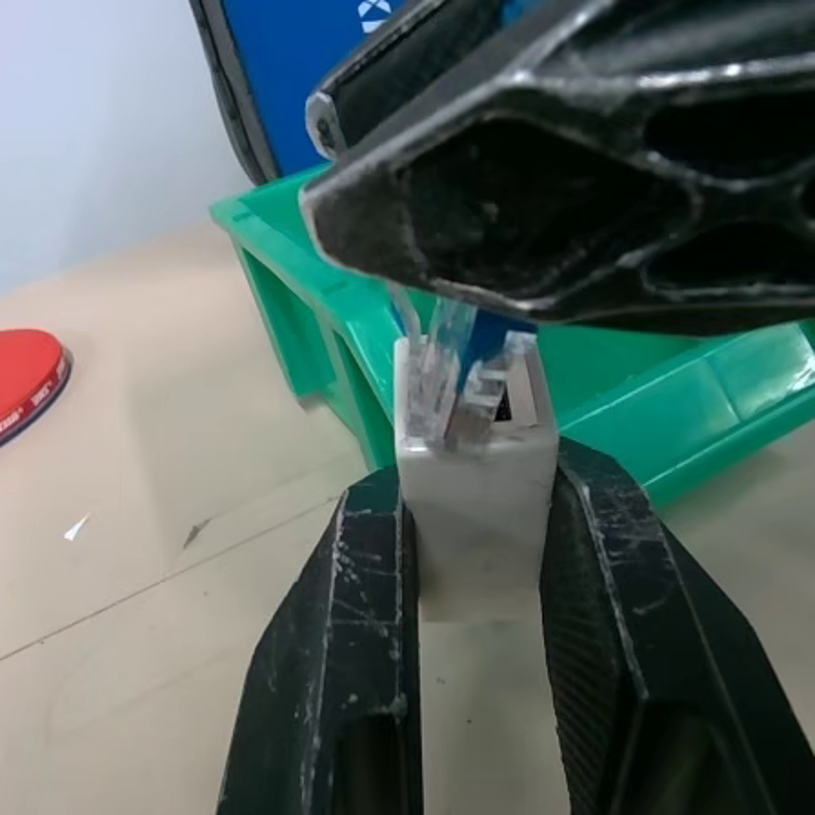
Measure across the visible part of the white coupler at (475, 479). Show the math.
True span ≈ 1.7 cm
Opposite edges: (401, 479), (553, 479)
Apparent span = 553 − 401 = 152 px
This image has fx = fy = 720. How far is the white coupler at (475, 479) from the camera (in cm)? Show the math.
Distance from the camera = focal length × true span / apparent span = 720 × 1.7 / 152 = 8.1 cm
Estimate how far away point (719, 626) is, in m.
0.062
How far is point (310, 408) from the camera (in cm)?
27.3
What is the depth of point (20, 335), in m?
0.395
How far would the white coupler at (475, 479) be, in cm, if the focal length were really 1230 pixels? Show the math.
Distance from the camera = focal length × true span / apparent span = 1230 × 1.7 / 152 = 13.8 cm
